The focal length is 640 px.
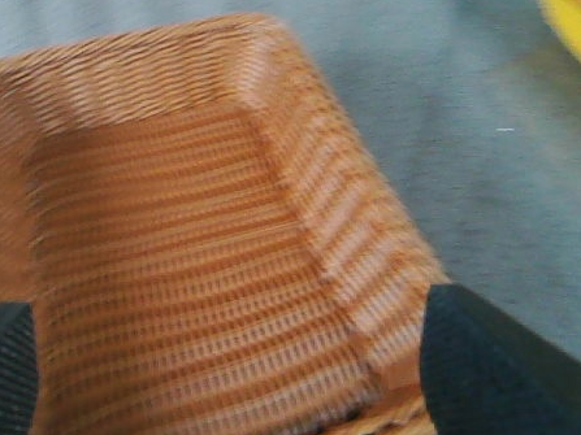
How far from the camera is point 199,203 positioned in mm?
428

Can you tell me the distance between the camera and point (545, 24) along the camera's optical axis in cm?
60.6

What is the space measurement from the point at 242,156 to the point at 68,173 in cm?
12.4

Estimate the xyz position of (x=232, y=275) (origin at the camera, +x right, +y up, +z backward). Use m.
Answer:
(-0.036, -0.036, -0.390)

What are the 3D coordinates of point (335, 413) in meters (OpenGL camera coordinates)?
(0.023, -0.099, -0.335)

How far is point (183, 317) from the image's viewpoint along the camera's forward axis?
1.209 ft

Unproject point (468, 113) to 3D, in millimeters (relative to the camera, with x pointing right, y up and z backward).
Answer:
(141, 83, -517)

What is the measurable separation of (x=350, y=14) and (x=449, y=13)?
0.095 meters

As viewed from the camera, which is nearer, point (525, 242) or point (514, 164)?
point (525, 242)

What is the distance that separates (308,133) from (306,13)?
241 mm

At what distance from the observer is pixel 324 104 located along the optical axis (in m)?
0.416

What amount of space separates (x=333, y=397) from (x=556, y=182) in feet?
0.787

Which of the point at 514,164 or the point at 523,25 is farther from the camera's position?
the point at 523,25

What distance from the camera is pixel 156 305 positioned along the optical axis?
0.373 metres

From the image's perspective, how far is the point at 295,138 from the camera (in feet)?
1.420

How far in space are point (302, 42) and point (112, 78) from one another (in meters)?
0.193

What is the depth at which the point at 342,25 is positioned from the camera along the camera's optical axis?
1.970 feet

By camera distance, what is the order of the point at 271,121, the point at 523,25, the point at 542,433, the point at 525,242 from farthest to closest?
the point at 523,25
the point at 271,121
the point at 525,242
the point at 542,433

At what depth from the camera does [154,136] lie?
1.539 ft

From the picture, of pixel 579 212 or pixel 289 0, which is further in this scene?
pixel 289 0

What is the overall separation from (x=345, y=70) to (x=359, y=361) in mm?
285

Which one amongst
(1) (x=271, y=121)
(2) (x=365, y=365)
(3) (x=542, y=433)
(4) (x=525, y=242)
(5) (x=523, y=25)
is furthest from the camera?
(5) (x=523, y=25)

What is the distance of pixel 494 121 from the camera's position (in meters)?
0.511
